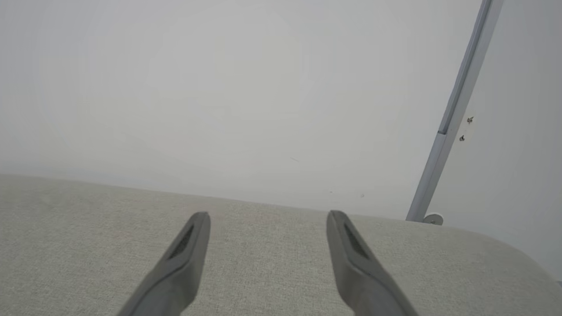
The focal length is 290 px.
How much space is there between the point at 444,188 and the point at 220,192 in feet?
1.57

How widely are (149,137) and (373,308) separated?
1.881ft

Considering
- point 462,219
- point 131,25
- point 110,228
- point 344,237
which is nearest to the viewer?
point 344,237

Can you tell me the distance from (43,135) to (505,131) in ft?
3.05

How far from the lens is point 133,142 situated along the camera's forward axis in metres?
0.56

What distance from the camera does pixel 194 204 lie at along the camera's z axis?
0.41 m

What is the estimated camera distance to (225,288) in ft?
0.89

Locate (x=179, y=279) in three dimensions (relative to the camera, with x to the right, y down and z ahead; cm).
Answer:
(-2.9, 3.5, 7.8)

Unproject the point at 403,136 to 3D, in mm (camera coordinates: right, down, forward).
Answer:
(230, -40, 561)

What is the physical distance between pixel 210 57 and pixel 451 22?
0.41m

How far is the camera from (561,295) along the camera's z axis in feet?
1.08

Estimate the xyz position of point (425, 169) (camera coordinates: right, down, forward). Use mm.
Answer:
(288, 23, 595)

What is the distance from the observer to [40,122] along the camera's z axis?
0.54 metres

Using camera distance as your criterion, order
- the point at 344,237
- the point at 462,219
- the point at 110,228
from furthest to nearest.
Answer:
the point at 462,219
the point at 110,228
the point at 344,237

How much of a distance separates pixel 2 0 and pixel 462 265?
82.3 cm

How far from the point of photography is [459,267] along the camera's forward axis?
35.1 cm

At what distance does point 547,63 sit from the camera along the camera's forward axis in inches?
21.09

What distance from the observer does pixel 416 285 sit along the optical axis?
311mm

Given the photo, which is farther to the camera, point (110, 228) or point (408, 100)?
point (408, 100)

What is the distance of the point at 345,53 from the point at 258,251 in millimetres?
365

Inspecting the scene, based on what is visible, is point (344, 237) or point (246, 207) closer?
point (344, 237)

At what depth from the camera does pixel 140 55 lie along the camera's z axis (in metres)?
0.50
